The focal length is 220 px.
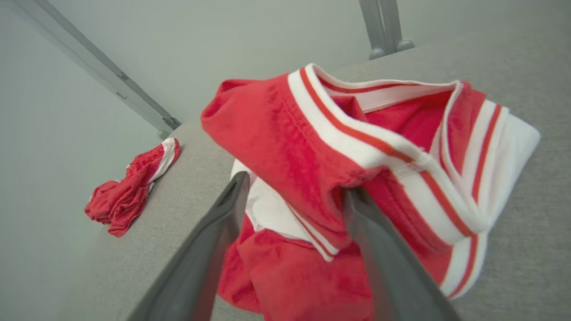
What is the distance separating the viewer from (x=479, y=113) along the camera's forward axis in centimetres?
14.8

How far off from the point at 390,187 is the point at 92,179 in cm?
101.7

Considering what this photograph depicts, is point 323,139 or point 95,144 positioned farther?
point 95,144

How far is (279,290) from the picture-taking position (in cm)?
13.4

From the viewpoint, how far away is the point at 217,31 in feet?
2.180

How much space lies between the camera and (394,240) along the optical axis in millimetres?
70

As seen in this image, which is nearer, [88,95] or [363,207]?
[363,207]

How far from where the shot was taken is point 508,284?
11.4cm

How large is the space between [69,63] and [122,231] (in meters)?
0.788

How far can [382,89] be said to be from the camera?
0.165 metres

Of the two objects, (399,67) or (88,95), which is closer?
(399,67)

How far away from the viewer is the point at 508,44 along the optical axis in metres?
0.217

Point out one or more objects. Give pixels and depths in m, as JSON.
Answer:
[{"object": "garment", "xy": [290, 147], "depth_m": 0.114}]

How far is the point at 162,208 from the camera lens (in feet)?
1.107

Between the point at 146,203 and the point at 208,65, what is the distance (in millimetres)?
581

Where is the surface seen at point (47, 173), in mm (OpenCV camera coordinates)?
(-771, 46, 682)

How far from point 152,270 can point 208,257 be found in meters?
0.268

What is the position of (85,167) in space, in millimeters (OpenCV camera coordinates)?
(-716, 28, 769)
